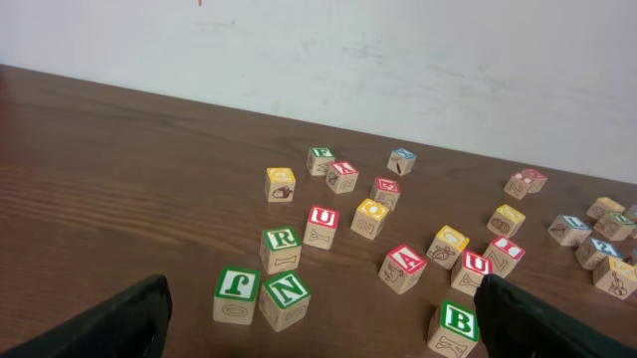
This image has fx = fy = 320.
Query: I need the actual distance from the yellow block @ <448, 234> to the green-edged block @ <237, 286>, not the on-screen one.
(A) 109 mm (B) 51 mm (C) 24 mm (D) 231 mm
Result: (D)
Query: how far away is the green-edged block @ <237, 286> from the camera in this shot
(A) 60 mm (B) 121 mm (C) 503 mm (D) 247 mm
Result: (D)
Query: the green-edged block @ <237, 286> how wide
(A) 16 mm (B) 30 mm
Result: (B)
